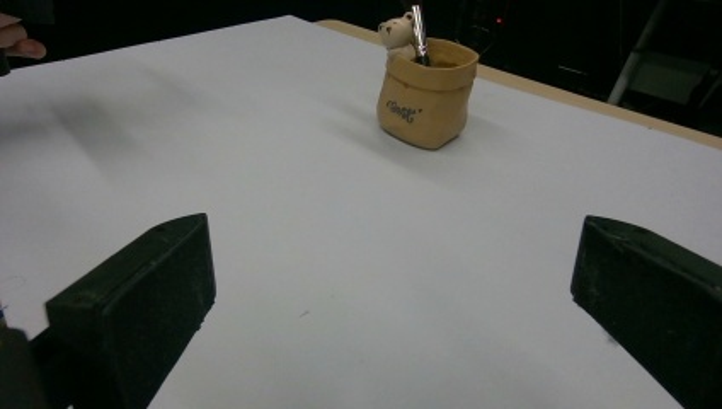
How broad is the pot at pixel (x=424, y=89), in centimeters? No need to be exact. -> 7 cm
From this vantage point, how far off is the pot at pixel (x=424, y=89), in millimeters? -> 301 mm
